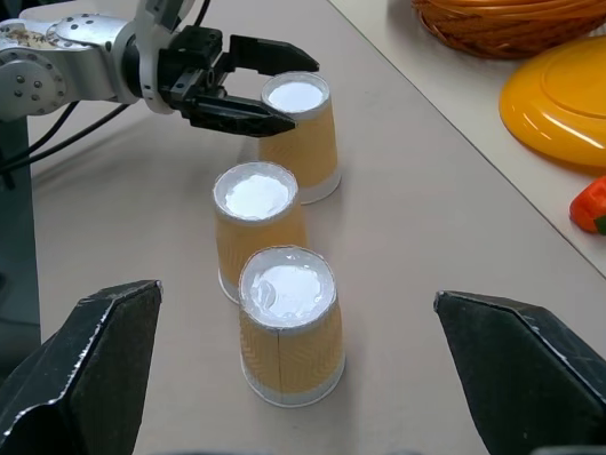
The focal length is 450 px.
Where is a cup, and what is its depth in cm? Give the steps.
Pixel: (292, 353)
Edge pixels: (240, 330), (341, 323)
Size in the image = √((341 − 240)² + (330 − 323)²) = 101 px
Physical size ≈ 5.5 cm
Depth = focal length × physical size ÷ size in the image = 450 × 5.5 ÷ 101 = 24.5 cm
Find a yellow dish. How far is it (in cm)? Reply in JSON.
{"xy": [568, 103], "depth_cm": 38.2}
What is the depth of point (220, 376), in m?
0.294
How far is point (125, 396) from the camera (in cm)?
7.6
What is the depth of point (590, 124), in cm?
36.3
